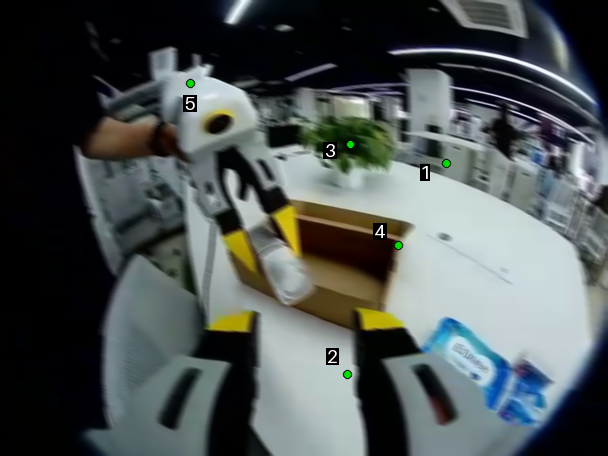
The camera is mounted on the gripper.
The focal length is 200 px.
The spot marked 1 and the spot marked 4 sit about 305.5 cm from each other.
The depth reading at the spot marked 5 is 11.9 cm.
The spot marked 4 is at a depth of 32.4 cm.
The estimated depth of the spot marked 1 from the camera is 241.5 cm.
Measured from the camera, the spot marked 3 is 65.3 cm away.
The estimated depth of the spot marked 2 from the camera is 22.3 cm.
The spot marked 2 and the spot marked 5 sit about 38.8 cm from each other.
